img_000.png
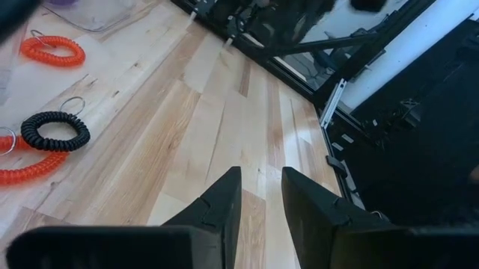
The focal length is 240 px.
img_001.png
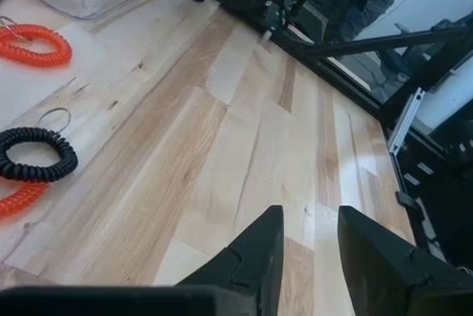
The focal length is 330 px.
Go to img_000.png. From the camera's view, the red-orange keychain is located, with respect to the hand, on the left.
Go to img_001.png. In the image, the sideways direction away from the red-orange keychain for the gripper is right.
